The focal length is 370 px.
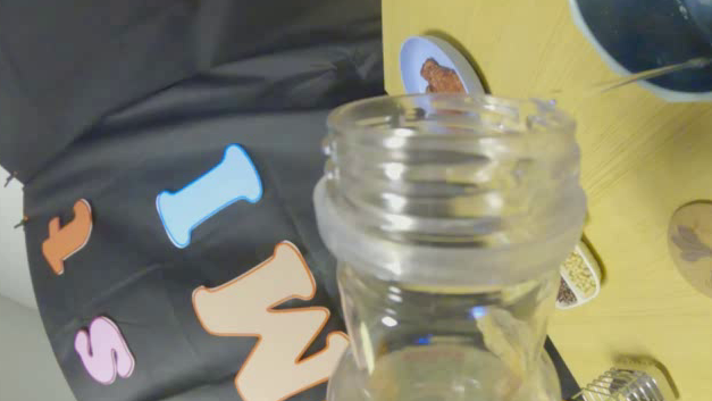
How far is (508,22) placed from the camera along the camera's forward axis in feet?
0.901

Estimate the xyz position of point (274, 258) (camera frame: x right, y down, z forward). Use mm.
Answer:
(-182, 138, 792)

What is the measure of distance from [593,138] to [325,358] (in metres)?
0.681

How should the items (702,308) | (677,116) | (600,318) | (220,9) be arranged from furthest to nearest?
(220,9)
(600,318)
(702,308)
(677,116)

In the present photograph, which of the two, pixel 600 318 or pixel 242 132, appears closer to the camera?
pixel 600 318

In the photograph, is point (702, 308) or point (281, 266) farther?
point (281, 266)

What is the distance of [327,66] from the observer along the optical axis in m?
0.908

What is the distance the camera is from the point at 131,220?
2.897ft

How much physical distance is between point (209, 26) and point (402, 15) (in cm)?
64.9

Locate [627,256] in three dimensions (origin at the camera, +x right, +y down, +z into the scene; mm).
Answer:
(246, 53, 272)

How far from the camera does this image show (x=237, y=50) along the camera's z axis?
922 mm

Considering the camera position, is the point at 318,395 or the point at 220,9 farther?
the point at 220,9

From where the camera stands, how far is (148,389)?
2.419 feet

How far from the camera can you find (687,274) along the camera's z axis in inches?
7.77

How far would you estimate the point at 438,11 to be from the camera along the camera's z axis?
1.216 ft

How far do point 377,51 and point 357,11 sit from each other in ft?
0.564

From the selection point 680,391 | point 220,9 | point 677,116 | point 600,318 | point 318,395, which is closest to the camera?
point 677,116

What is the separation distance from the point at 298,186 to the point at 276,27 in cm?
51.4

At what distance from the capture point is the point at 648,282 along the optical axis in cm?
25.3

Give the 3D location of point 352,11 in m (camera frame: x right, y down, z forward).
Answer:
(-0.043, -0.589, 0.899)

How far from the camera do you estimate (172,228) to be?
85.6 cm

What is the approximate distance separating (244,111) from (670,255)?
0.936 metres

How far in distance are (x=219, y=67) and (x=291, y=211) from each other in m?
0.541
